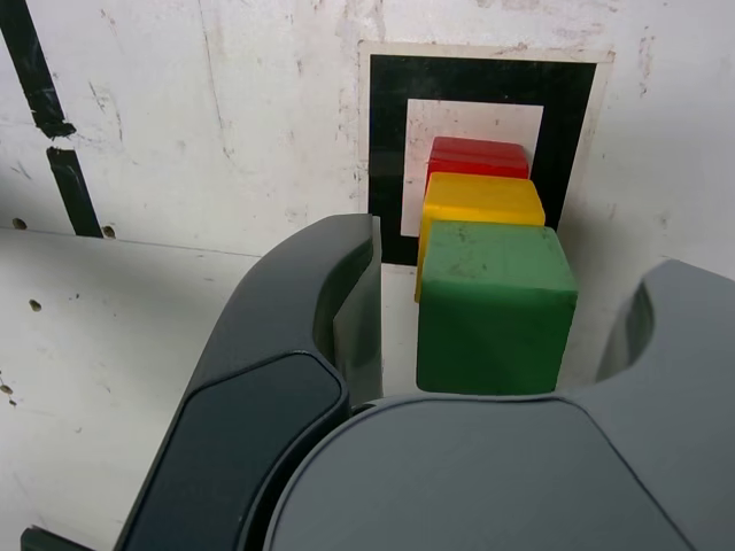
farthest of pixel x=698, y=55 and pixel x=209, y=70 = Pixel x=209, y=70
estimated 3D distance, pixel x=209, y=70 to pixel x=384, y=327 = 16.9 cm
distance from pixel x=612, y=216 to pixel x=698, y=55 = 7.2 cm
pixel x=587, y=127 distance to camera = 20.1 cm
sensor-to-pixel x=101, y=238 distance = 28.3 cm
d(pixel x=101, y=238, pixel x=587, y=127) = 28.3 cm
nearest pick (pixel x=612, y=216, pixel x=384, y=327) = Pixel x=612, y=216
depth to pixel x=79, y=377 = 35.8 cm
